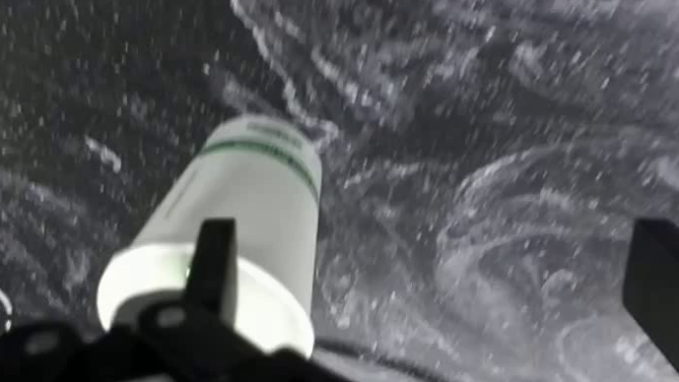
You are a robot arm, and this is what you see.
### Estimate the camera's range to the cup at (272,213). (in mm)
About 297mm.

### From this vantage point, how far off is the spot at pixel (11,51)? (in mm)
About 346mm.

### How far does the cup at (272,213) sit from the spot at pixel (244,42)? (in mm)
About 85mm.

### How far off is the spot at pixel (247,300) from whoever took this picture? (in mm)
About 278mm.

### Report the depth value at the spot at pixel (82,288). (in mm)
About 450mm.

